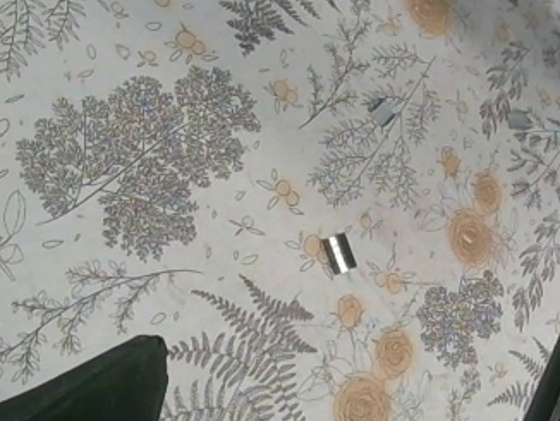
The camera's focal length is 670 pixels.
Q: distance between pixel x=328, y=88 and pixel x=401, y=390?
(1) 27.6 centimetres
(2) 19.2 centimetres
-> (2)
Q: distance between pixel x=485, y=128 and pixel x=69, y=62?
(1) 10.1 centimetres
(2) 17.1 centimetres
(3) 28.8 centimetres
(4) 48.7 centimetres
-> (3)
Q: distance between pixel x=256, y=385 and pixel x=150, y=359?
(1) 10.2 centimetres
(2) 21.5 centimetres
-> (2)
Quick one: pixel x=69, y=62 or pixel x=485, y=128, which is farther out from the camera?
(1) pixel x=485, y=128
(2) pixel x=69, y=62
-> (1)
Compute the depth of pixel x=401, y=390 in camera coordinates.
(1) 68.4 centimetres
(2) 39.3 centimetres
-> (2)
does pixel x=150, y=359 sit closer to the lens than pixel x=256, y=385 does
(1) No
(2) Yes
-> (2)
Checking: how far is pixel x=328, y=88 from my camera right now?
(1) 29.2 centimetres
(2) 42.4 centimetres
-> (2)
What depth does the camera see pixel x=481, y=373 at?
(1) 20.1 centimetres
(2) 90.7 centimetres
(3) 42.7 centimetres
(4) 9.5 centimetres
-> (3)
